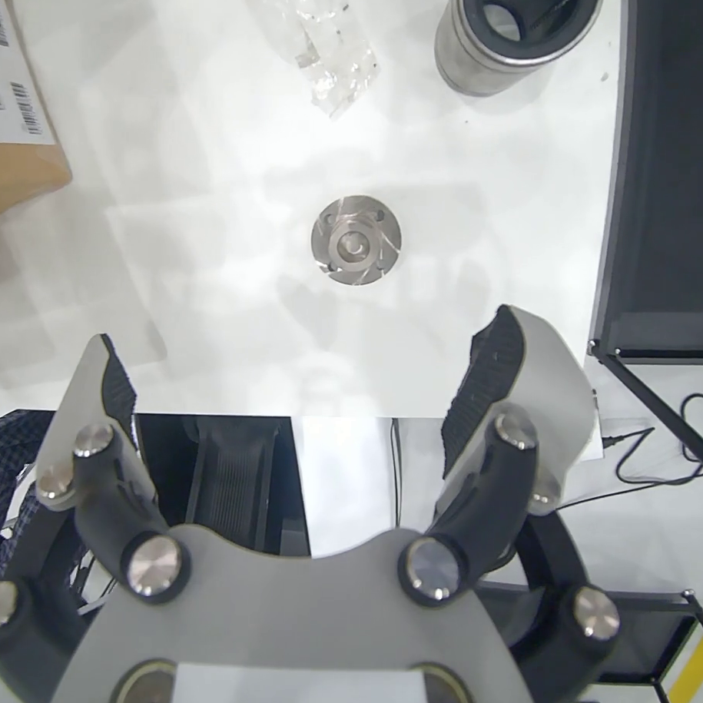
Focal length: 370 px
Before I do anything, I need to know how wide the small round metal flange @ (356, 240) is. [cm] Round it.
Approximately 6cm
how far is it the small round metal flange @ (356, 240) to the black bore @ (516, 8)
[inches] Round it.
Approximately 6in
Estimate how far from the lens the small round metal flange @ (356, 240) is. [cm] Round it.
Approximately 23cm
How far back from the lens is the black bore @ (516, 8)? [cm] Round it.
Approximately 17cm
